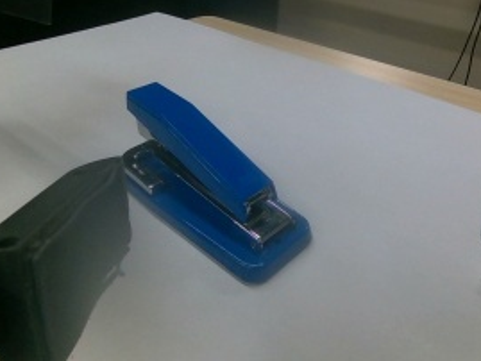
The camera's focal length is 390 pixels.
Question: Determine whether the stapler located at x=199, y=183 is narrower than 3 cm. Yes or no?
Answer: no

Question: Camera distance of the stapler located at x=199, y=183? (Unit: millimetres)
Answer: 221 mm

